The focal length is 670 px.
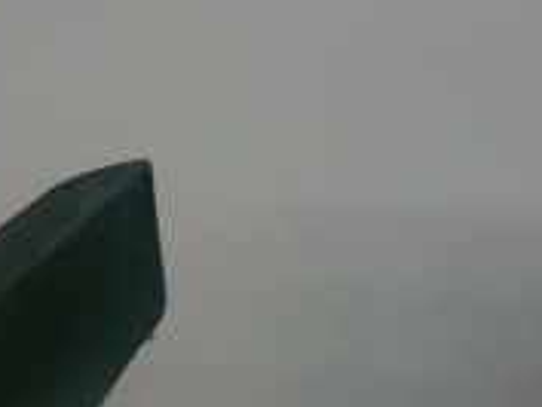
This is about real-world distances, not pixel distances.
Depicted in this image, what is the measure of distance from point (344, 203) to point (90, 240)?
0.119m

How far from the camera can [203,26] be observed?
0.844ft

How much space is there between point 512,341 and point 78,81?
0.184 metres

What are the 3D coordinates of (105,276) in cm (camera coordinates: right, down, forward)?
(-1.9, 0.8, 8.4)

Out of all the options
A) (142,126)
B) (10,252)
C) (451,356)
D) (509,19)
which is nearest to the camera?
(10,252)

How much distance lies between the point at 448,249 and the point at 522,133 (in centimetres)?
4.3

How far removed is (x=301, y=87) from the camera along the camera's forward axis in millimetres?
223

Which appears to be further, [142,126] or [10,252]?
[142,126]

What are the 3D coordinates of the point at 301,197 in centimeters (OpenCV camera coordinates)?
(1.0, -0.2, 19.9)

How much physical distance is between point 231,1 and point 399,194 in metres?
0.117

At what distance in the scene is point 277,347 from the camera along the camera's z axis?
0.177m

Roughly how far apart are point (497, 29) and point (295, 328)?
0.117 metres

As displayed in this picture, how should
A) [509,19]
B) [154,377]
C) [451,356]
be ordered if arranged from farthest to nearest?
1. [509,19]
2. [154,377]
3. [451,356]

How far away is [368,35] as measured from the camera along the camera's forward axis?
0.743 ft

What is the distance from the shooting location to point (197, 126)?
228mm

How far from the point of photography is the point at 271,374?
17.3 cm

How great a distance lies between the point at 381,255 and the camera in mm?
179

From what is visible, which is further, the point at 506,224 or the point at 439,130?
the point at 439,130

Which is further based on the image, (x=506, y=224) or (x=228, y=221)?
(x=228, y=221)

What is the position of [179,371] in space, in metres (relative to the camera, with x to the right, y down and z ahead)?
(-0.022, 0.043, 0.183)

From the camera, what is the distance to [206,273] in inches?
7.71

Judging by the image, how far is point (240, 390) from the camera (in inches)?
6.85

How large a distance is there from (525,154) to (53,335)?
143 mm
